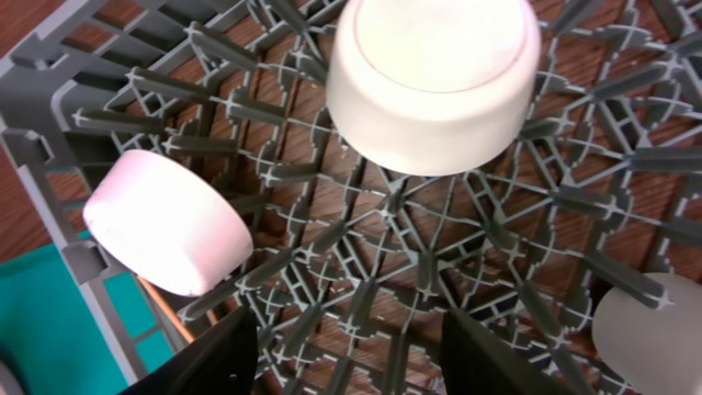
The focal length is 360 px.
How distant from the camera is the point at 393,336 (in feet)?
0.946

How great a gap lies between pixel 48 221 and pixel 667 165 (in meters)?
0.407

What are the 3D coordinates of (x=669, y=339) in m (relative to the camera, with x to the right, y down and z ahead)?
(0.174, 0.078, 0.191)

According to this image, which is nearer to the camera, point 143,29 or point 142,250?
point 142,250

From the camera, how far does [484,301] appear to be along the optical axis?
273mm

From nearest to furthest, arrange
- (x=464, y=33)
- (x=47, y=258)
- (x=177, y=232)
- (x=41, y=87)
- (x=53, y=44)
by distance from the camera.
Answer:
(x=464, y=33), (x=177, y=232), (x=53, y=44), (x=41, y=87), (x=47, y=258)

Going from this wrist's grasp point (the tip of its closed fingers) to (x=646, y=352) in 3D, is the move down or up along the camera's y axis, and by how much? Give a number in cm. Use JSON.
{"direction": "down", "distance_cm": 5.5}

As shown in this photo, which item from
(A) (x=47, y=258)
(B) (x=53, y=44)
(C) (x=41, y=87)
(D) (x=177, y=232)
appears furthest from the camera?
(A) (x=47, y=258)

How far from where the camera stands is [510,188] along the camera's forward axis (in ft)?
0.815

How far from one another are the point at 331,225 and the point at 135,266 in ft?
0.472

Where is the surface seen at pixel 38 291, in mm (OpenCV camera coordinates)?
(-341, 105, 389)

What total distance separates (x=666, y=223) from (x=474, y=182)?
0.127 metres

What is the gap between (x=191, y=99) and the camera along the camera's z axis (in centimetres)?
29.1

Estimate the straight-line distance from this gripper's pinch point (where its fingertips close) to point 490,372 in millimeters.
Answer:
41

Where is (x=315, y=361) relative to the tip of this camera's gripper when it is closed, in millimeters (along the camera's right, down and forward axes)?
(-29, 113, 223)

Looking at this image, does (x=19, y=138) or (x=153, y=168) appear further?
(x=19, y=138)

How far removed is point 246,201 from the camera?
0.932ft

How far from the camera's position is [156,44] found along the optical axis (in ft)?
0.956

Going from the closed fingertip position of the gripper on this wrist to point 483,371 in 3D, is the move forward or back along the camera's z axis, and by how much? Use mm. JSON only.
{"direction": "back", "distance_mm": 27}

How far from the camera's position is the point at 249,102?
0.238 meters

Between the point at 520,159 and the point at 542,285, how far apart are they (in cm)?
9.9

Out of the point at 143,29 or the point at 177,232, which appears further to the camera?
the point at 143,29

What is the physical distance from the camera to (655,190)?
0.809 ft

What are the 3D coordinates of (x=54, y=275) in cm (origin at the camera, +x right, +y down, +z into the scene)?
(-31.8, 8.7, 38.2)

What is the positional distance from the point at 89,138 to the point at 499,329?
1.231ft

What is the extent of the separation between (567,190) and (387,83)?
0.524 ft

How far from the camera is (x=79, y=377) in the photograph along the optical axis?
387 millimetres
